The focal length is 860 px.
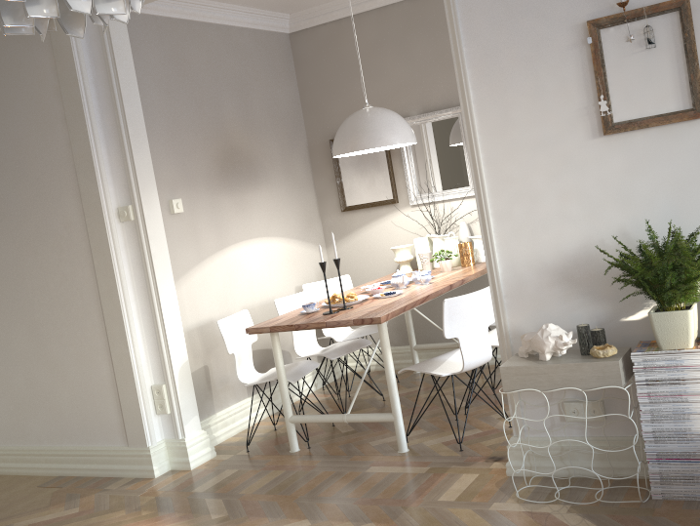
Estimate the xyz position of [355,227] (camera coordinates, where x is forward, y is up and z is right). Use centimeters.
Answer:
(662, 27, 4)

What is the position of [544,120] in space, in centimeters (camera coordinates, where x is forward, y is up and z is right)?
(366, 60, 82)

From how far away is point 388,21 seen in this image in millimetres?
6228

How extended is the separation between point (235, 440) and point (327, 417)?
0.87m

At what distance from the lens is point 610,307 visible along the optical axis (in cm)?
365

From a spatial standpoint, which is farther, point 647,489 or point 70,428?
point 70,428

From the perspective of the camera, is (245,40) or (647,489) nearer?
(647,489)

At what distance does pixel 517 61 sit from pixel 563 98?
257 mm

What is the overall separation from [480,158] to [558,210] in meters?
0.41

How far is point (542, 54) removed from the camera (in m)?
3.62

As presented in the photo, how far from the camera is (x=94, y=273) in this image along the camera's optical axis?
16.1ft

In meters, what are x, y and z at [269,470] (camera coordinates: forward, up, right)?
(4.63, -1.11, -0.43)

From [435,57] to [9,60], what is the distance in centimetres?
283

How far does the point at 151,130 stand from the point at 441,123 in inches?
82.4

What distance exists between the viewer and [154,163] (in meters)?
5.17

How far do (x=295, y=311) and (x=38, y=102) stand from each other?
1.90 m

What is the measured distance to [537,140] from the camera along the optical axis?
3.69 metres

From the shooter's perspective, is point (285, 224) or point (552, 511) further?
point (285, 224)

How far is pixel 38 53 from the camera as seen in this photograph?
484 centimetres

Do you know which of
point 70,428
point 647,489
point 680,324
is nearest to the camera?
point 680,324

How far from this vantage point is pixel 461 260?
5.97m

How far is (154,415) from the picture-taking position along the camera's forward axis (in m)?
4.95

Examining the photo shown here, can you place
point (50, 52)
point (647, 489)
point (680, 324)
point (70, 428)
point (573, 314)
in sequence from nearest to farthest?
point (680, 324), point (647, 489), point (573, 314), point (50, 52), point (70, 428)
